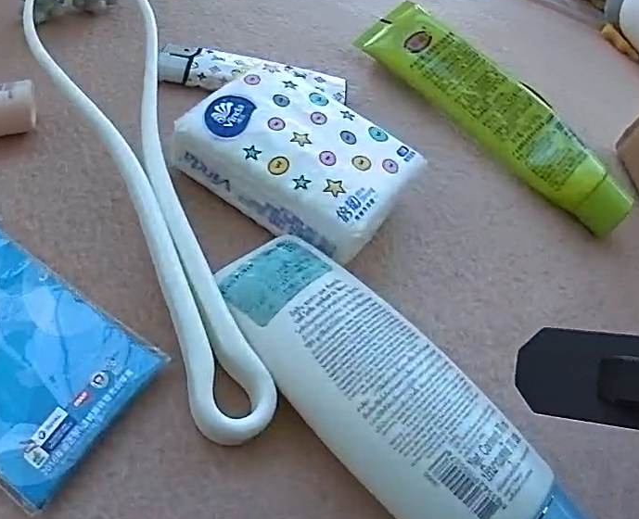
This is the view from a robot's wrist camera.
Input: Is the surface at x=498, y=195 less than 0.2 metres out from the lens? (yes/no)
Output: no
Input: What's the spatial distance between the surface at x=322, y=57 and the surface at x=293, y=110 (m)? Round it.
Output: 0.09
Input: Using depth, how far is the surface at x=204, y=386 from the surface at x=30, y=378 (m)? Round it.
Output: 0.05
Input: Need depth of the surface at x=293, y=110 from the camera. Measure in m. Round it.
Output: 0.20
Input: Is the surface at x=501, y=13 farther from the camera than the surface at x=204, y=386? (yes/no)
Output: yes
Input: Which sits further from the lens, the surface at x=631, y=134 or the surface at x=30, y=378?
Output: surface at x=631, y=134
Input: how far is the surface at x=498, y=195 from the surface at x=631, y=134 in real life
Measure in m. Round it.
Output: 0.12
